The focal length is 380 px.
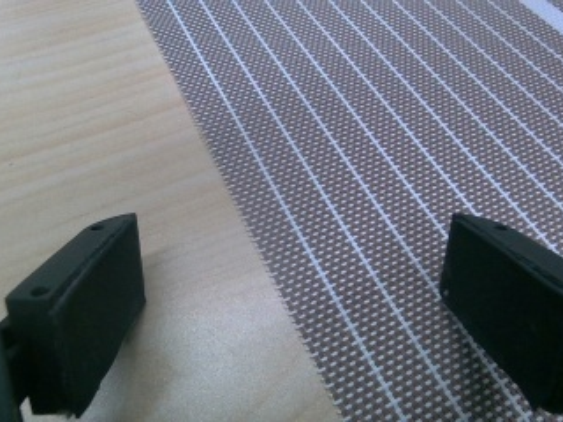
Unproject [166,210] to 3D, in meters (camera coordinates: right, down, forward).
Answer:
(-0.034, 0.000, 0.110)

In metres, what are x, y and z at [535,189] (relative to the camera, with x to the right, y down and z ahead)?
(0.078, -0.007, 0.123)

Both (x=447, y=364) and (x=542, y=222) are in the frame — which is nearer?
(x=447, y=364)

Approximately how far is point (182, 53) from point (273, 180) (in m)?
0.067

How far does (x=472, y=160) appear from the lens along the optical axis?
4.99 inches

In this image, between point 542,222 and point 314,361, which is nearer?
point 314,361

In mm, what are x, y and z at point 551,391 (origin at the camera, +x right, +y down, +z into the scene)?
(46, 31, 68)

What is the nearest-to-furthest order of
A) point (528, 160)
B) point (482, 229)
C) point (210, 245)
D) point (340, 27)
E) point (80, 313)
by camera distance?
point (80, 313) < point (482, 229) < point (210, 245) < point (528, 160) < point (340, 27)

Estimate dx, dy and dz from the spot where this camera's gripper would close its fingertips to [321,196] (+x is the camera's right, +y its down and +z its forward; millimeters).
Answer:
(10, -12, 2)

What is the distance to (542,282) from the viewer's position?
6.7 cm

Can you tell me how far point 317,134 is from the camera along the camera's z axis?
12.8cm

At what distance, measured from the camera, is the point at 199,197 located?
11.3 centimetres

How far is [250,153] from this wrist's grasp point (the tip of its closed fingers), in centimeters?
2.9

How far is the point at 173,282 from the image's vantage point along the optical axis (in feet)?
0.327

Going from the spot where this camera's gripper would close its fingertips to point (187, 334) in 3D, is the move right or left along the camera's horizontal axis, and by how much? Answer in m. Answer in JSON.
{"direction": "left", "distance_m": 0.025}

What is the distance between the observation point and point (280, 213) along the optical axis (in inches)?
4.41

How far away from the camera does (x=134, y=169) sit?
0.116m

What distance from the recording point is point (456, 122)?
0.135 meters

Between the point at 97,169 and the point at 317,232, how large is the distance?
0.070 meters

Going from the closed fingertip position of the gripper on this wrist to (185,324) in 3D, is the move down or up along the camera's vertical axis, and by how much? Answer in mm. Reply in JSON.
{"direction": "down", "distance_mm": 21}

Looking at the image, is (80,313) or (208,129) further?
(208,129)

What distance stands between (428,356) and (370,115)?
7.9 centimetres

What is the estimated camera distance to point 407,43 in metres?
0.154

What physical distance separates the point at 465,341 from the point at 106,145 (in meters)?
0.118

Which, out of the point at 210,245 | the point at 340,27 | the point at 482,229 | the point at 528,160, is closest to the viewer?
the point at 482,229

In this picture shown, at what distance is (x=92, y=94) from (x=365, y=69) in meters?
0.100

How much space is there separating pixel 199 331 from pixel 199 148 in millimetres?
58
